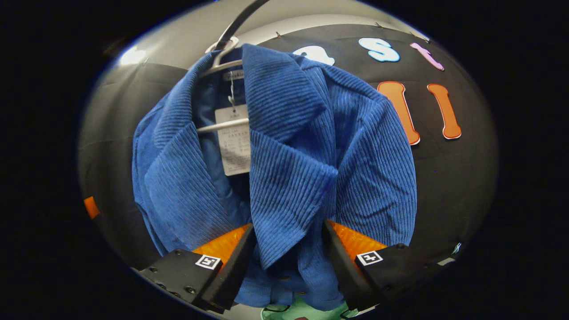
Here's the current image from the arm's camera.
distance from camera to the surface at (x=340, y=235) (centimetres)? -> 10.1
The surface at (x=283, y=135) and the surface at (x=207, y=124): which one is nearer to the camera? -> surface at (x=283, y=135)
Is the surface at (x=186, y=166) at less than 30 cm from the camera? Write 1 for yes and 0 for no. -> 1
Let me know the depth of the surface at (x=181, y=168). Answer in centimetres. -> 9.9
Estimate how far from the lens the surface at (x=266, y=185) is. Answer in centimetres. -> 10.6
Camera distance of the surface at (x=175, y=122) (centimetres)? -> 9.9
